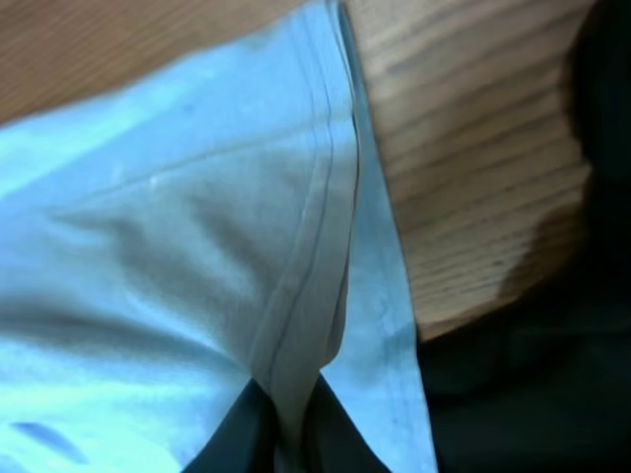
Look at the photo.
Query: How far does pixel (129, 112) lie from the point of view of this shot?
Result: Looks like 20.3 centimetres.
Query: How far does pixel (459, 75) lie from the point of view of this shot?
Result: Looks like 16.9 centimetres.
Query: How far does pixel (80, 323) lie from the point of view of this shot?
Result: Looks like 26.2 centimetres.
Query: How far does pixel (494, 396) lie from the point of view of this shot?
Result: Looks like 19.5 centimetres.
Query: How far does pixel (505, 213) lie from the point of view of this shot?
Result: Looks like 18.4 centimetres.
